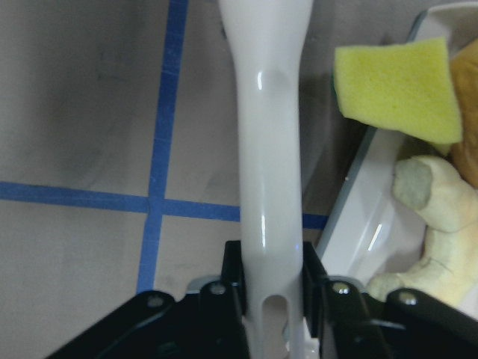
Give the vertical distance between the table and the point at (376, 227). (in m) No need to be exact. About 0.02 meters.
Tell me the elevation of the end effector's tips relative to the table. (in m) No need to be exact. About 0.06 meters.
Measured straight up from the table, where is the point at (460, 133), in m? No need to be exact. About 0.06 meters.
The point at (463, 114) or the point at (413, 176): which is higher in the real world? The point at (463, 114).
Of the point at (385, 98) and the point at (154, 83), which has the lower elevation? The point at (154, 83).
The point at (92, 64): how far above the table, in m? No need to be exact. About 0.00 meters.
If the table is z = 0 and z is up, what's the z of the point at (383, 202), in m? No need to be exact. About 0.02 meters.
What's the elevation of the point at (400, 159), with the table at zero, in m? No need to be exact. About 0.02 meters.
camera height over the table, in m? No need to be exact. About 0.21 meters.
